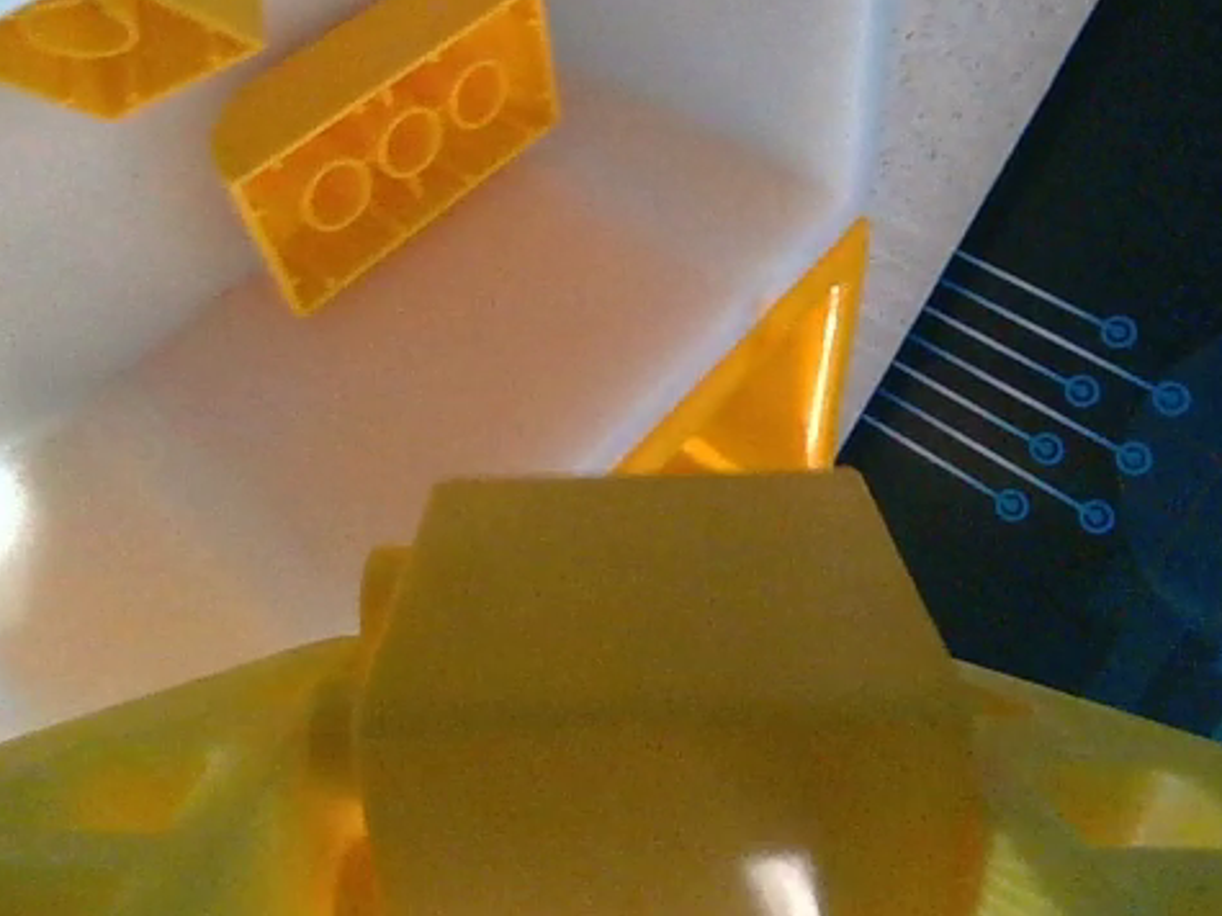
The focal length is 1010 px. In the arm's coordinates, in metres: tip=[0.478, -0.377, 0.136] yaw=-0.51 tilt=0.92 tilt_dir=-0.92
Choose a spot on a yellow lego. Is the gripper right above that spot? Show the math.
Yellow lego: at (665, 665)
Going straight down, the gripper lands at: (30, 206)
Offset right in the image ≈ -0.003 m
Offset up in the image ≈ 0.020 m, ignoring height (the point only appears below the landing spot because of the viewpoint)
Image right, in the arm's axes = (cos(yaw), sin(yaw)) = (cos(-0.51), sin(-0.51)) = (0.873, -0.488)
Image up, in the arm's axes = (-sin(yaw), cos(yaw)) = (0.488, 0.873)
Move = offset right · image right + offset up · image up = -0.003 · (0.873, -0.488) + 0.020 · (0.488, 0.873) = (0.007, 0.019) m
Goal = tip + move = (0.478, -0.377) + (0.007, 0.019) = (0.485, -0.358) m
Distance to move = √(0.007² + 0.019²) = 0.02025 m
Lined up (within 0.02 m)? 0.02025 ≥ 0.02, so no
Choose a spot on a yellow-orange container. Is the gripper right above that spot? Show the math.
Yellow-orange container: at (788, 387)
Going straight down, the gripper lands at: (30, 206)
Offset right in the image ≈ 0.111 m
Offset up in the image ≈ -0.087 m
Image right, in the arm's axes = (cos(yaw), sin(yaw)) = (cos(-0.51), sin(-0.51)) = (0.873, -0.488)
Image up, in the arm's axes = (-sin(yaw), cos(yaw)) = (0.488, 0.873)
Move = offset right · image right + offset up · image up = 0.111 · (0.873, -0.488) + (-0.087) · (0.488, 0.873) = (0.054, -0.130) m
Goal = tip + move = (0.478, -0.377) + (0.054, -0.130) = (0.532, -0.507) m
Distance to move = √(0.054² + (-0.130)²) = 0.141 m
Lined up (within 0.02 m)? 0.141 ≥ 0.02, so no
